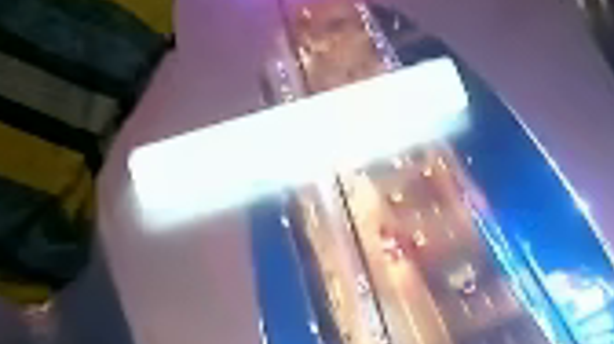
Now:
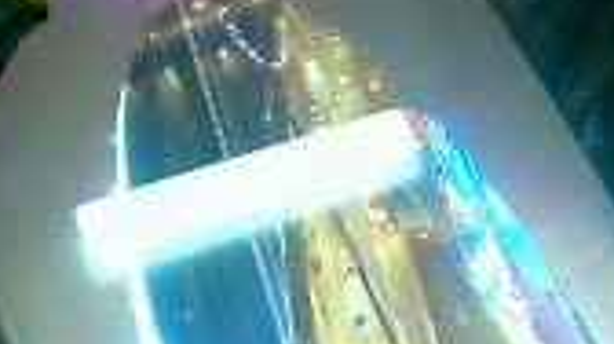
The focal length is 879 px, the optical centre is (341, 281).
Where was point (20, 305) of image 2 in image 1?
out of view
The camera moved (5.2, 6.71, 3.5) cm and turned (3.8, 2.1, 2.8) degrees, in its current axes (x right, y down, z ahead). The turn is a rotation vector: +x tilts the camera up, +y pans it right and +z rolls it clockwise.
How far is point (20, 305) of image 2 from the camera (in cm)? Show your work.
Same point in image 1: out of view, so can't triangulate
Depth ≈ 48.8 cm
